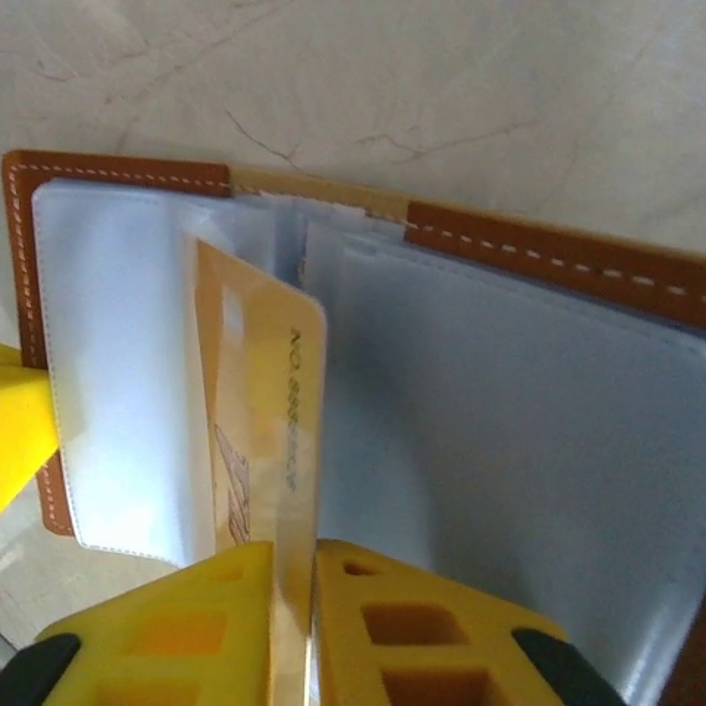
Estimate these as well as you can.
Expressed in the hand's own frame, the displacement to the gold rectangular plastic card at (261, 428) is 0.5cm to the left, 2.5cm up and 0.5cm forward.
